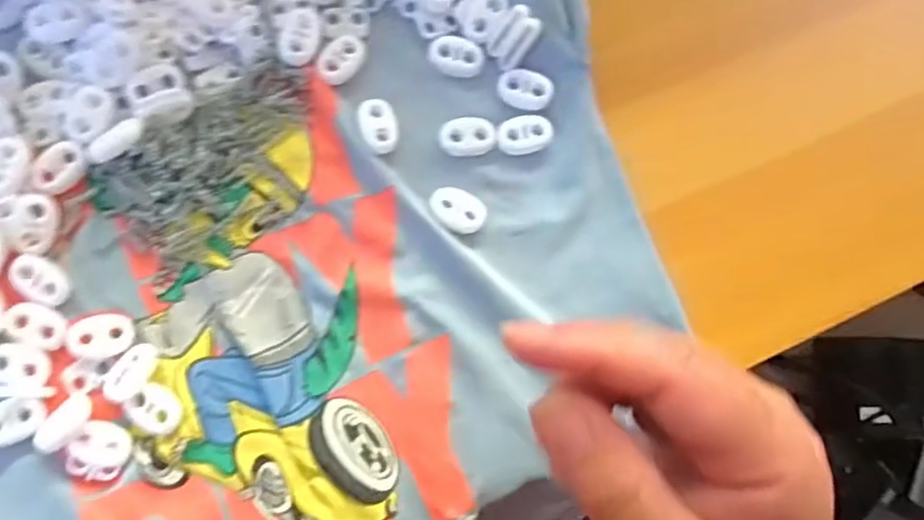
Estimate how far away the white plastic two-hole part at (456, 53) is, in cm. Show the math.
Edges: (427, 57), (485, 57)
Physical size ≈ 2.3 cm
Size in the image = 485 - 427 = 58 px
Focal length ≈ 670 px
Depth = focal length × physical size / size in the image = 670 × 2.3 / 58 = 26.6 cm
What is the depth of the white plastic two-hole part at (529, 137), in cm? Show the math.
Edges: (497, 134), (553, 134)
Physical size ≈ 2.3 cm
Size in the image = 553 - 497 = 56 px
Depth = focal length × physical size / size in the image = 670 × 2.3 / 56 = 27.5 cm
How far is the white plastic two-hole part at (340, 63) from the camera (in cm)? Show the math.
Edges: (322, 78), (361, 39)
Physical size ≈ 2.2 cm
Size in the image = √((361 - 322)² + (78 - 39)²) = 55 px
Depth = focal length × physical size / size in the image = 670 × 2.2 / 55 = 26.8 cm
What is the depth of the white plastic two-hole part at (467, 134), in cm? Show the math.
Edges: (438, 137), (496, 137)
Physical size ≈ 2.3 cm
Size in the image = 496 - 438 = 58 px
Depth = focal length × physical size / size in the image = 670 × 2.3 / 58 = 26.6 cm
